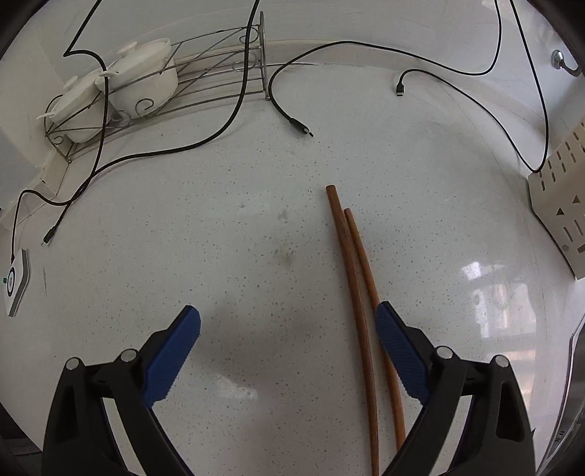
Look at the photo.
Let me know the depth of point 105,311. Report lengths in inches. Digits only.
5.3
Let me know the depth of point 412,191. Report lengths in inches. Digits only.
6.9
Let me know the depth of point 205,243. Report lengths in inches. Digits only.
6.2
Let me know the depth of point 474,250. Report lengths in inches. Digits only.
6.2
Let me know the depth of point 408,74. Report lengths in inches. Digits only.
10.5
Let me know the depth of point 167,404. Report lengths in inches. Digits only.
4.4
